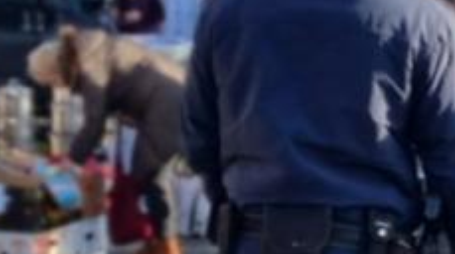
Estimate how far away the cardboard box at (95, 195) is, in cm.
846.9
